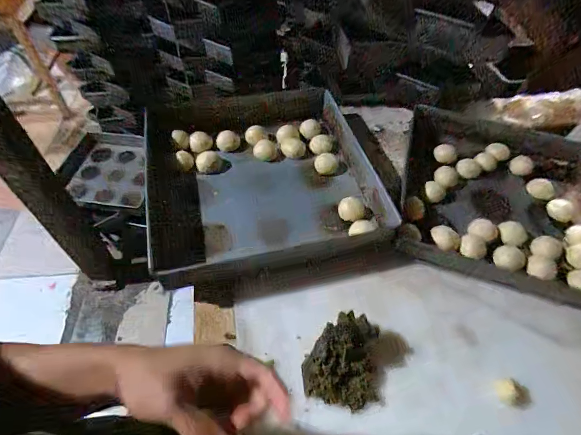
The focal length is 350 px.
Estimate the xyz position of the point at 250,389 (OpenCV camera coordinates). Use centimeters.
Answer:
(-3.3, 14.3, 28.7)

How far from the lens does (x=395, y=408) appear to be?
0.49m

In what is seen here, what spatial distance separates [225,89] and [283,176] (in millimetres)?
211

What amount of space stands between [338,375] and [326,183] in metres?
0.39

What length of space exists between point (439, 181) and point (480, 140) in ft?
0.56

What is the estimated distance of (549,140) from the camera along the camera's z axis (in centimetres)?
83.6

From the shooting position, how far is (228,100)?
0.67 meters

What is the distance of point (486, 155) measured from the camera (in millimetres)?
806

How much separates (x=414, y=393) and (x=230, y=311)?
0.31 m

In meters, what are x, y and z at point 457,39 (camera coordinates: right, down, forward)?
(0.399, -0.424, 0.820)

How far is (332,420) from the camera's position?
0.48 m

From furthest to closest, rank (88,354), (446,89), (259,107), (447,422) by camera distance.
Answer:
(446,89), (259,107), (447,422), (88,354)

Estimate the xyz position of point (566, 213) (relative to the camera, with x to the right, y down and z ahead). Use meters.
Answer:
(0.589, -0.010, 0.734)

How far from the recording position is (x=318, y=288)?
1.957 ft

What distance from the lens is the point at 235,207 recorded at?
743 mm

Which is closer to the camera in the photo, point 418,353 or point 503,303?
point 418,353

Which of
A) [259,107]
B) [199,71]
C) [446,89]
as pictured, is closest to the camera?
[199,71]

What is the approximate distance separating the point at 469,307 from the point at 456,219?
0.629ft

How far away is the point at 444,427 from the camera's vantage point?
485 mm

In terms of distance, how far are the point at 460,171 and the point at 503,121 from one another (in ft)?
0.65

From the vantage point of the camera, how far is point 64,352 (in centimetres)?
31.1

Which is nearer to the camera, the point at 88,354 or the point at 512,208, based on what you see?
the point at 88,354

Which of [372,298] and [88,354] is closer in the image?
[88,354]
